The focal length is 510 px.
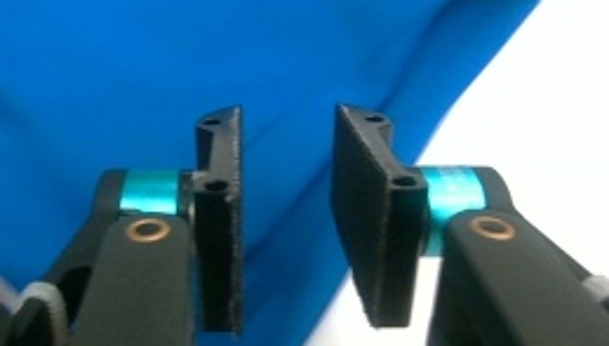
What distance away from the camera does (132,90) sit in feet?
0.616

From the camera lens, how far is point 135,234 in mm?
71

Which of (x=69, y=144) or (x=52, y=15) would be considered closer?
(x=69, y=144)

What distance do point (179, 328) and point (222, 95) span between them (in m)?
0.142

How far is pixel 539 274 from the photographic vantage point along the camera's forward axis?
0.066 m

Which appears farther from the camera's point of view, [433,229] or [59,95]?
[59,95]

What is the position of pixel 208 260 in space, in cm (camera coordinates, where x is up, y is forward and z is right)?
(-1.5, 8.8, -1.7)

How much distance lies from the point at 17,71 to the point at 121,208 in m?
0.148

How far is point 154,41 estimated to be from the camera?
7.77 inches

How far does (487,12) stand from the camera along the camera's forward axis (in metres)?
0.207

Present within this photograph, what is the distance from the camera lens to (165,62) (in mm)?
193

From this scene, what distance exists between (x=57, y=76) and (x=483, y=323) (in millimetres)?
183

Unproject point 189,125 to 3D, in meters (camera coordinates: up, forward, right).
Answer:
(0.017, 0.182, -0.042)

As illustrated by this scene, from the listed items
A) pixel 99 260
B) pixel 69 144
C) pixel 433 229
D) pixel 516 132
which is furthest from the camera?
pixel 516 132

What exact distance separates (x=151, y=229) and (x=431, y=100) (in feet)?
0.461

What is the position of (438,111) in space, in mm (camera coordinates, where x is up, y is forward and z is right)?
(22, 190, 47)

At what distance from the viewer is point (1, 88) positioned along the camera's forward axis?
0.619 feet

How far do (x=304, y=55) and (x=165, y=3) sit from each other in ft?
0.212

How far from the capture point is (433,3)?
20.1cm

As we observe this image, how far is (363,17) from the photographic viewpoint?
19.8cm

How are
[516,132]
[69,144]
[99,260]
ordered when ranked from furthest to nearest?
[516,132], [69,144], [99,260]

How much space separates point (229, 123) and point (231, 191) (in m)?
0.029
